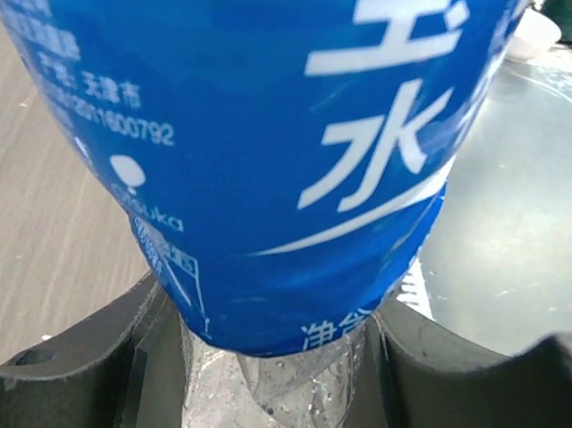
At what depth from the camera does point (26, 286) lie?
0.39m

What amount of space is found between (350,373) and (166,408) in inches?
1.57

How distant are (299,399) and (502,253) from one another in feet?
1.48

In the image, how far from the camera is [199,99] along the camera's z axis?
0.153 feet

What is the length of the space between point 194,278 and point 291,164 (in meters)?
0.03

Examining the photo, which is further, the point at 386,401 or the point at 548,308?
the point at 548,308

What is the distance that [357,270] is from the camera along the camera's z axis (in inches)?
2.85

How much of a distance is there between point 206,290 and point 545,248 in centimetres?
54.0

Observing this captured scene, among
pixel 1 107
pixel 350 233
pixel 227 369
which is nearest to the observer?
pixel 350 233

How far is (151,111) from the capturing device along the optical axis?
4.9 cm

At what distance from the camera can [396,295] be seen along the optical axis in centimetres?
45.3

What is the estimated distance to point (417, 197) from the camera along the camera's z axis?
0.07 metres

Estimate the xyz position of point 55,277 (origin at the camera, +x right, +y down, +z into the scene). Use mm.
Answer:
(-191, 53, 400)

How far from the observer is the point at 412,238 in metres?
0.07

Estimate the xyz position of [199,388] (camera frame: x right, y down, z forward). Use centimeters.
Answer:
(-2.3, 4.6, 13.0)

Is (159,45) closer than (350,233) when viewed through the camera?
Yes

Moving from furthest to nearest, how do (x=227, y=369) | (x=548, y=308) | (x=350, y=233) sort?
1. (x=548, y=308)
2. (x=227, y=369)
3. (x=350, y=233)

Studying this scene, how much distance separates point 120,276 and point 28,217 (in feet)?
0.35

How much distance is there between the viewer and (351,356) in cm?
10.7

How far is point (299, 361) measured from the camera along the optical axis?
107 mm

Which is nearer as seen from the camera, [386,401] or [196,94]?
[196,94]

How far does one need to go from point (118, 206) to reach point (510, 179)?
0.45 m

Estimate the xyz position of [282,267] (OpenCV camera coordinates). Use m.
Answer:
(0.000, 0.007, 0.066)
